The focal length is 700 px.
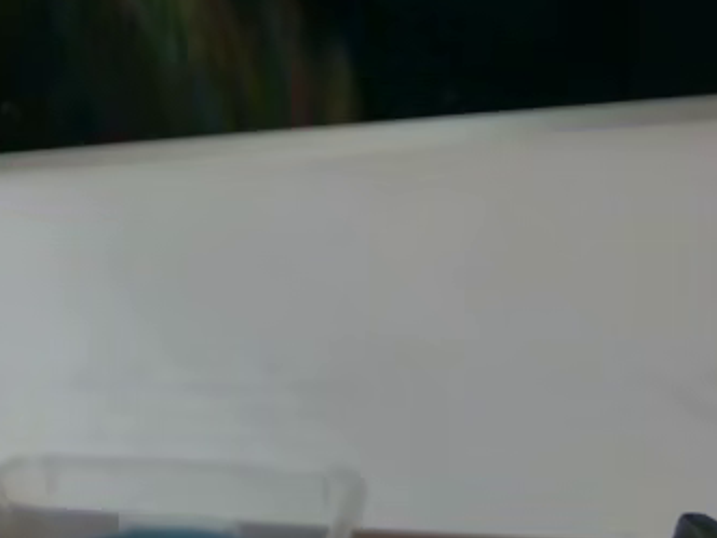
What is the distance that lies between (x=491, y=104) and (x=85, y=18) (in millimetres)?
447

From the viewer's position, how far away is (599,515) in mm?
593

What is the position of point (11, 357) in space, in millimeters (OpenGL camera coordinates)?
(-351, -90, -685)

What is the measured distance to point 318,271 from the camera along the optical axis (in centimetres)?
60.9

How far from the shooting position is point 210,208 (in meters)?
0.622

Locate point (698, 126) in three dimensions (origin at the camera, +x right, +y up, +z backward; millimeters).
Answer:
(253, 106, -543)

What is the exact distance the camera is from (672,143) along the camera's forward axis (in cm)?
54.7

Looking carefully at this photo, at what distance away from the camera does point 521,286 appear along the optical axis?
0.579 m

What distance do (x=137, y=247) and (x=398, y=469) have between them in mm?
313

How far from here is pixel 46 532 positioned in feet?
1.579

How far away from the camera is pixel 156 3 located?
74.7 cm

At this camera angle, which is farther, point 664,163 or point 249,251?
point 249,251

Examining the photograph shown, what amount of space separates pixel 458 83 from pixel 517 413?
318mm

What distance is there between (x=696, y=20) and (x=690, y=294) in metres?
0.254

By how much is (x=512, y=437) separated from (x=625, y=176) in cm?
23.1

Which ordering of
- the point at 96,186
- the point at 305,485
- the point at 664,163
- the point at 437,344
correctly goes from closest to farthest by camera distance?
the point at 305,485
the point at 664,163
the point at 437,344
the point at 96,186

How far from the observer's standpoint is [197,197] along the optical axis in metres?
0.623

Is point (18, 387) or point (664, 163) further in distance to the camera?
point (18, 387)

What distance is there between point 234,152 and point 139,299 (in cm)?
16.5

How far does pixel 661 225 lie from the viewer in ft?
1.822

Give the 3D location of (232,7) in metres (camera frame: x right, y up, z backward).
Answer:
(-0.131, 0.269, -0.732)

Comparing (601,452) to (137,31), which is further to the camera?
(137,31)

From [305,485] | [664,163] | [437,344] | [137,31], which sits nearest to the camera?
[305,485]
